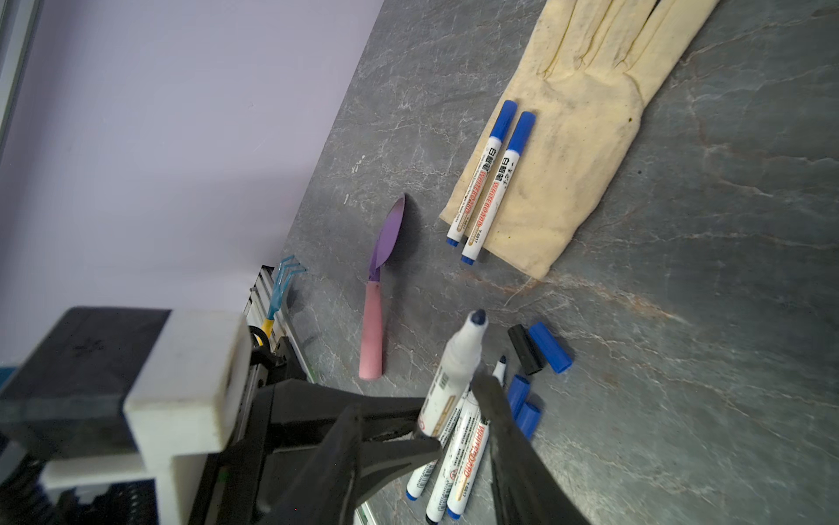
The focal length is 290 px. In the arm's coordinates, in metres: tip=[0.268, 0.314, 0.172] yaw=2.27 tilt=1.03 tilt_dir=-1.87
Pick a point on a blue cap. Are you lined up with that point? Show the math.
Blue cap: at (555, 354)
Spot straight below the gripper: (421, 420)
Gap right in the picture ≈ -0.006 m (measured in the arm's xy plane; from this camera angle, the point appears right of the landing spot)
Gap up in the picture ≈ 0.021 m
Picture right, in the arm's axes = (cos(yaw), sin(yaw)) = (cos(2.27), sin(2.27)) = (-0.644, 0.765)
Picture up, in the arm's axes = (-sin(yaw), cos(yaw)) = (-0.765, -0.644)
Move = gap right * picture right + gap up * picture up = -0.006 * (-0.644, 0.765) + 0.021 * (-0.765, -0.644) = (-0.012, -0.018) m
Goal = tip + move = (0.268, 0.314) + (-0.012, -0.018) = (0.256, 0.296) m
Length of the move = sqrt((-0.012)^2 + (-0.018)^2) = 0.022 m
Lined up (within 0.02 m)? 0.022 >= 0.02, so no
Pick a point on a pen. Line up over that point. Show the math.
Pen: at (482, 226)
Spot straight below the gripper: (421, 420)
Gap right in the picture ≈ -0.051 m (measured in the arm's xy plane; from this camera angle, the point appears right of the landing spot)
Gap up in the picture ≈ 0.124 m
Picture right, in the arm's axes = (cos(yaw), sin(yaw)) = (cos(2.27), sin(2.27)) = (-0.644, 0.765)
Picture up, in the arm's axes = (-sin(yaw), cos(yaw)) = (-0.765, -0.644)
Move = gap right * picture right + gap up * picture up = -0.051 * (-0.644, 0.765) + 0.124 * (-0.765, -0.644) = (-0.062, -0.119) m
Goal = tip + move = (0.268, 0.314) + (-0.062, -0.119) = (0.206, 0.195) m
Length of the move = sqrt((-0.062)^2 + (-0.119)^2) = 0.134 m
Lined up already (within 0.02 m)? 0.134 >= 0.02, so no
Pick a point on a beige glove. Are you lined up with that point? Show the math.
Beige glove: at (604, 50)
Spot straight below the gripper: (421, 420)
Gap right in the picture ≈ 0.064 m
Gap up in the picture ≈ 0.235 m
Picture right, in the arm's axes = (cos(yaw), sin(yaw)) = (cos(2.27), sin(2.27)) = (-0.644, 0.765)
Picture up, in the arm's axes = (-sin(yaw), cos(yaw)) = (-0.765, -0.644)
Move = gap right * picture right + gap up * picture up = 0.064 * (-0.644, 0.765) + 0.235 * (-0.765, -0.644) = (-0.221, -0.102) m
Goal = tip + move = (0.268, 0.314) + (-0.221, -0.102) = (0.047, 0.212) m
Length of the move = sqrt((-0.221)^2 + (-0.102)^2) = 0.243 m
Lined up (within 0.02 m)? 0.243 >= 0.02, so no
